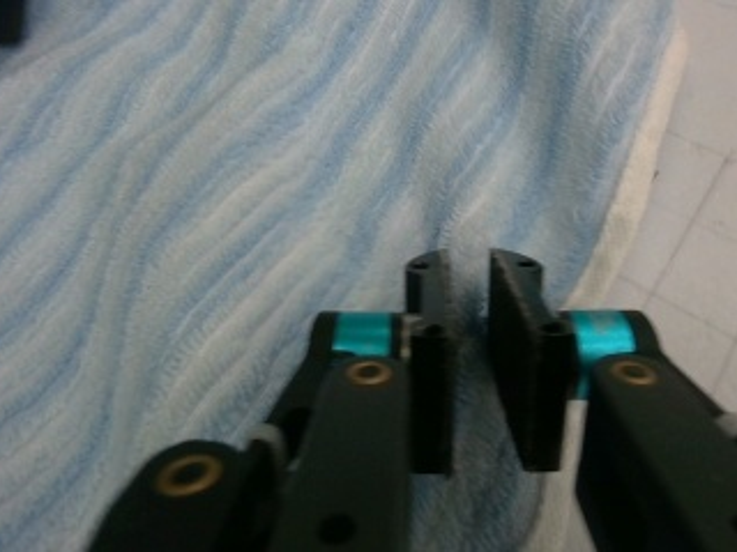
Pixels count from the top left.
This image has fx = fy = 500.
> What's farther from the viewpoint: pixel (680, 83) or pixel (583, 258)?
Pixel (680, 83)
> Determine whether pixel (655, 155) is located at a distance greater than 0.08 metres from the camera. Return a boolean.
True
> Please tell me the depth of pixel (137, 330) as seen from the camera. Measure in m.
0.11 metres
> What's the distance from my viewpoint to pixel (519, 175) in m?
0.11 metres
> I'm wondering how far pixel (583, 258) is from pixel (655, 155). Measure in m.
0.04 metres
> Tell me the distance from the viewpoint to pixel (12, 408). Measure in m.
0.10 metres
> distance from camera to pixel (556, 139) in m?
0.11 metres
